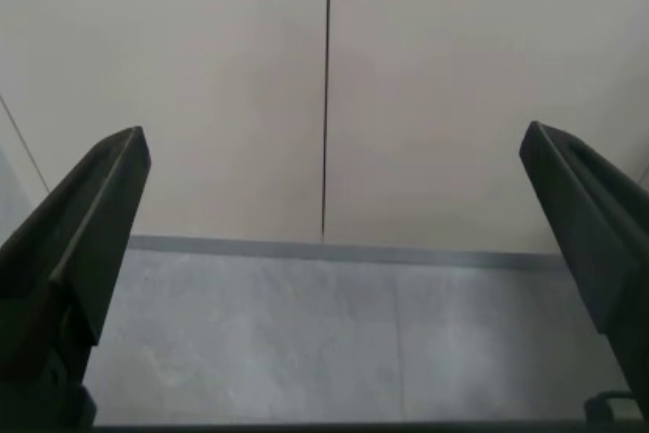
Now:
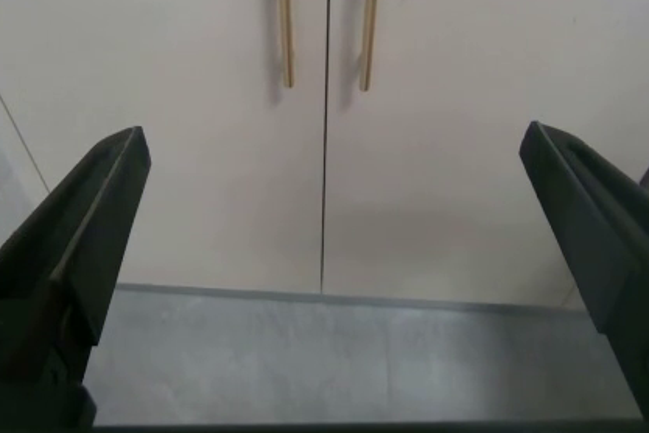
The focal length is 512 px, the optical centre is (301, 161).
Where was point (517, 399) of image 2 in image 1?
[542, 361]
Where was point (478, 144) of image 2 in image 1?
[506, 43]
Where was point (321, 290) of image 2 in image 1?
[322, 240]
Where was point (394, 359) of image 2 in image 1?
[404, 318]
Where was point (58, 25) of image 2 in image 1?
out of view
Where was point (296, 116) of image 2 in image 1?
[293, 6]
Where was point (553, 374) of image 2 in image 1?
[581, 335]
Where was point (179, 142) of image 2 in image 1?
[158, 45]
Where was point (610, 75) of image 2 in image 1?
out of view
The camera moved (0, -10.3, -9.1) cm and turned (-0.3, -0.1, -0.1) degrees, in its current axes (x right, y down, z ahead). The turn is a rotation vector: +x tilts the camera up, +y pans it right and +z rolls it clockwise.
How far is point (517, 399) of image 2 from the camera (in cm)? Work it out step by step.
In image 1: (542, 361)
Lens distortion: small
With the camera's turn undone = (542, 361) rotated by (0.3, 0.1, 0.1) degrees = (542, 358)
Disparity in y = 358 - 399 = -41 px
Pixels from centre = 358 - 161 = 197 px
Depth = (focal length * move down - pixels from centre * move ahead) / disparity = (512 * (-10.3) - 197 * (-9.1)) / (-41) = (-5273.6 - (-1792.7)) / (-41) = -3480.9 / (-41) = 84.9 cm
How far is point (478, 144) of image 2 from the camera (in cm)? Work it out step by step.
In image 1: (506, 43)
Lens distortion: small
With the camera's turn undone = (506, 43) rotated by (0.3, 0.1, 0.1) degrees = (507, 40)
Disparity in y = 40 - 144 = -104 px
Pixels from centre = 40 - 161 = -121 px
Depth = (focal length * move down - pixels from centre * move ahead) / disparity = (512 * (-10.3) - (-121) * (-9.1)) / (-104) = (-5273.6 - 1101.1) / (-104) = -6374.7 / (-104) = 61.3 cm
